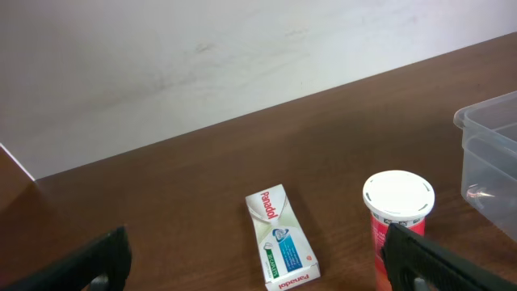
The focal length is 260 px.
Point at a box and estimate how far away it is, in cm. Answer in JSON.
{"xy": [287, 258], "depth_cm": 24.7}
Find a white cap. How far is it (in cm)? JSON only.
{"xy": [397, 191], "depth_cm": 14.3}
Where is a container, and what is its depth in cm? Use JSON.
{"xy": [485, 120], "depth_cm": 24.4}
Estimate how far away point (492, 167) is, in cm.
22.5
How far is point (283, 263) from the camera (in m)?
0.24
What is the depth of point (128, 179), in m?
0.52
